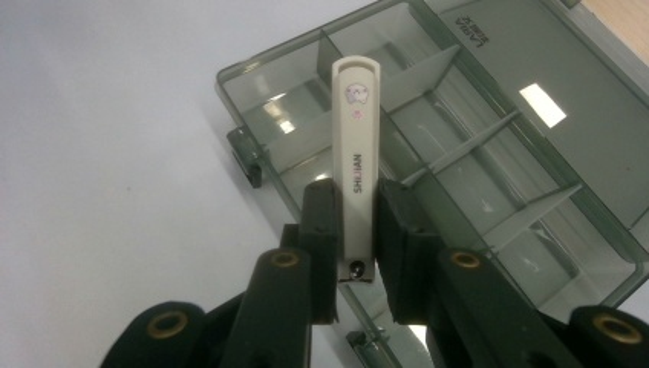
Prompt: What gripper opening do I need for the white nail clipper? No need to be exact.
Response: 1 centimeter.

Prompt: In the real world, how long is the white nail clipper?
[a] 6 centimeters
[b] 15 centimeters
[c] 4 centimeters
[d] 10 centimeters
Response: [a] 6 centimeters

